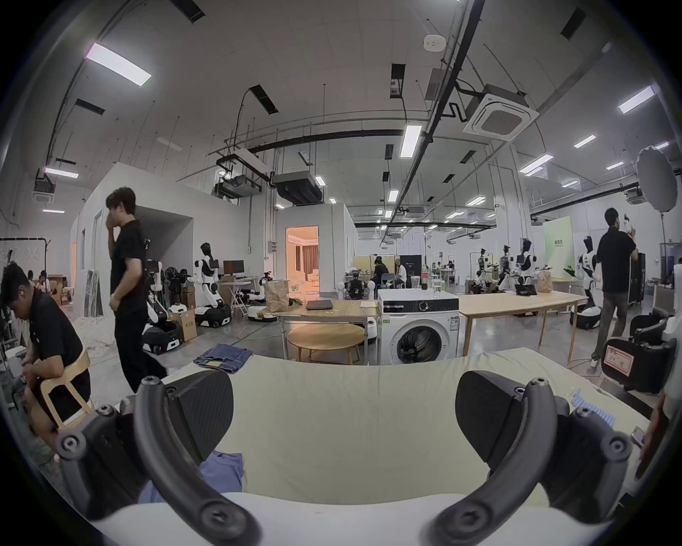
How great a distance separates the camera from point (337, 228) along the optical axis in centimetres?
632.3

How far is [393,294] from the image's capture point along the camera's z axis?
1.617 meters

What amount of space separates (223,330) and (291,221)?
14.117 ft

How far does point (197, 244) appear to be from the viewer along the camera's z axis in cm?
406.7

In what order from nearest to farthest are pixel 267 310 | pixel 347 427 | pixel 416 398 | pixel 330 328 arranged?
pixel 347 427, pixel 416 398, pixel 267 310, pixel 330 328

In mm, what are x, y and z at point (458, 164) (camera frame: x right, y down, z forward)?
(4740, -4422, 6565)

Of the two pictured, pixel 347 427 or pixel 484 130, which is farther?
pixel 484 130

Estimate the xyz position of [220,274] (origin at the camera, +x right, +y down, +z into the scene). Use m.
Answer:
(-3.192, 0.024, 4.729)

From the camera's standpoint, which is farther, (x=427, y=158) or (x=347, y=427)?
(x=427, y=158)

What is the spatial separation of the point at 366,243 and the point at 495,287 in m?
5.214

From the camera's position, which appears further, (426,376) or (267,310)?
(267,310)

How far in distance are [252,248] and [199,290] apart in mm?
2300

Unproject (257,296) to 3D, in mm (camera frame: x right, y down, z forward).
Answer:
(-1613, 442, 3668)

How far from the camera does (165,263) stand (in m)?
4.008

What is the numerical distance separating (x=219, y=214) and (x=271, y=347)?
165.54 inches

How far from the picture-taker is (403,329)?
1355 mm

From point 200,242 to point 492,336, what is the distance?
6.290 m

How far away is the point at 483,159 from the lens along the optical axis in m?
5.746

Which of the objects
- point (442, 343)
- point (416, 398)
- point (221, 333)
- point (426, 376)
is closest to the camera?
point (416, 398)

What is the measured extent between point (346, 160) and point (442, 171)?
4.169 m

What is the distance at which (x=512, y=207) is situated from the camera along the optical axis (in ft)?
15.186

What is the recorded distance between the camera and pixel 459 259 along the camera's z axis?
7.045 meters

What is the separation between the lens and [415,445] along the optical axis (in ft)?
1.370
